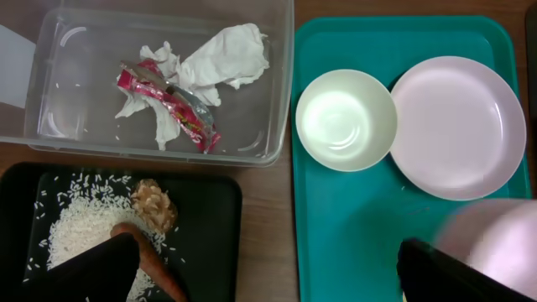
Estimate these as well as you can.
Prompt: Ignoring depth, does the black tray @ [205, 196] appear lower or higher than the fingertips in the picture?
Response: The black tray @ [205, 196] is higher in the picture.

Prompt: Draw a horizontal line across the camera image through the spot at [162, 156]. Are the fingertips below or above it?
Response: The fingertips appear below the spot at [162, 156] in the camera image.

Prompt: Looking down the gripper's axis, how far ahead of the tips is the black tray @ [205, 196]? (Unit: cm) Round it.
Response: 21 cm from the fingertips.

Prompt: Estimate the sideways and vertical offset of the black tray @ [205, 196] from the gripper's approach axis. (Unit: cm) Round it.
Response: Shift 8 cm to the left and 13 cm down.

